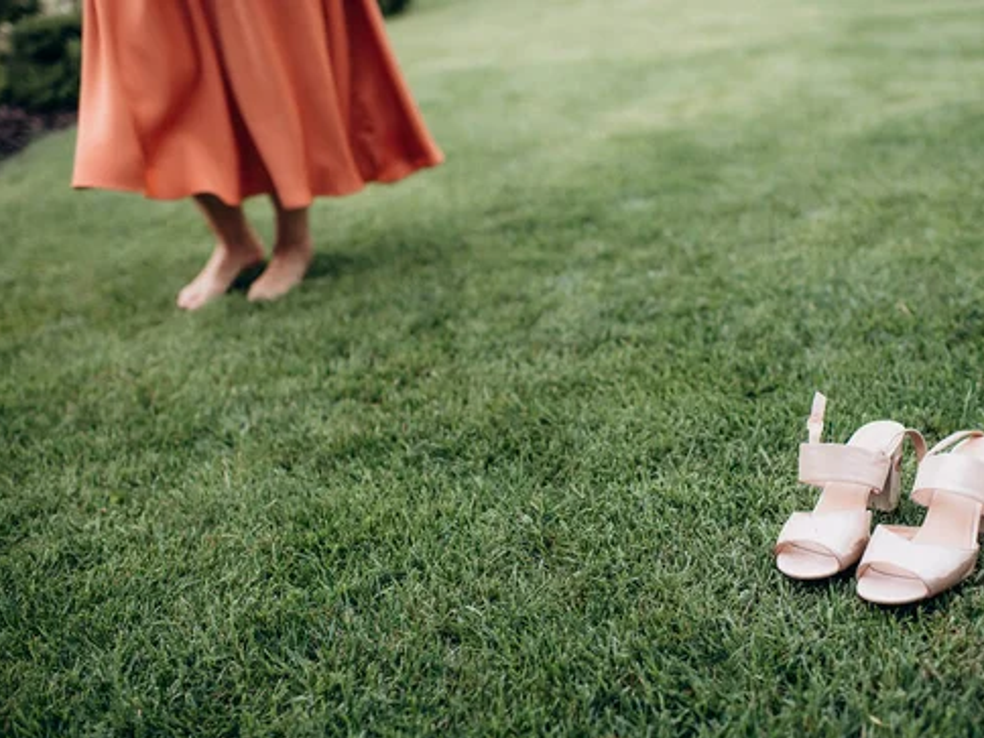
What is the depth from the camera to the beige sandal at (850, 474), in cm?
150.4
